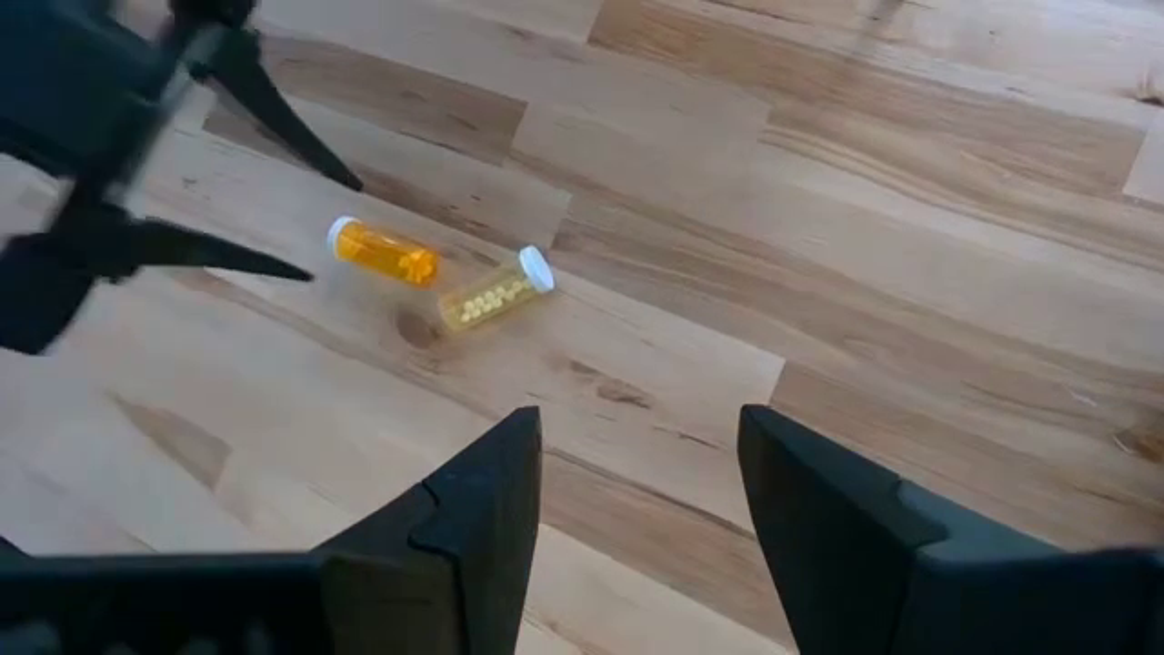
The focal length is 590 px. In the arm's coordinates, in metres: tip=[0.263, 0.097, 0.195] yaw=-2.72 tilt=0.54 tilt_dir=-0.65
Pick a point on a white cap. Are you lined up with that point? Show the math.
White cap: pixel (531, 261)
Where the gripper would land: (723, 406)
Gap right in the image ~ -0.099 m
Gap up in the image ~ 0.077 m
Image right, in the arm's axes = (cos(yaw), sin(yaw)) = (cos(-2.72), sin(-2.72)) = (-0.912, -0.409)
Image up, in the arm's axes = (-sin(yaw), cos(yaw)) = (0.409, -0.912)
Move = gap right * image right + gap up * image up = -0.099 * (-0.912, -0.409) + 0.077 * (0.409, -0.912) = (0.122, -0.030) m
Target = tip + move = (0.263, 0.097) + (0.122, -0.030) = (0.385, 0.067) m
Distance to move = sqrt(0.122**2 + (-0.030)**2) = 0.126 m
Lined up (within 0.02 m)? 0.126 >= 0.02, so no
